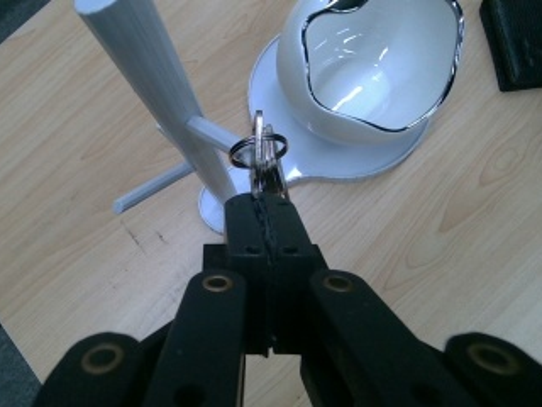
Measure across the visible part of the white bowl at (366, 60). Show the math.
Real span ≈ 13.1 cm
Opposite edges: (278, 72), (454, 72)
Span in the image = 454 - 278 = 176 px
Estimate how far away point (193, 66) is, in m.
0.38
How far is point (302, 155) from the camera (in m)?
0.33
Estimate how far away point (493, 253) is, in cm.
30.6
